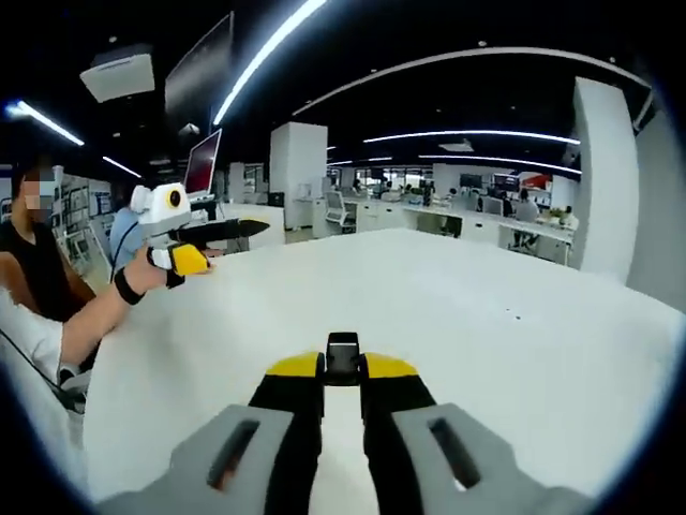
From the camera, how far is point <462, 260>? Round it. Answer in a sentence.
I'd estimate 0.6 m.
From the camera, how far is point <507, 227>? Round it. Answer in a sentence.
I'd estimate 1.8 m.
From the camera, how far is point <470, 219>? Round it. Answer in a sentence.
I'd estimate 2.0 m.
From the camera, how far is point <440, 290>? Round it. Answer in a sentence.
I'd estimate 0.4 m.
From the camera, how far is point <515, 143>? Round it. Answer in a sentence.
I'd estimate 3.6 m.
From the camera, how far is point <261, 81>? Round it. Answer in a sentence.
I'd estimate 2.6 m.
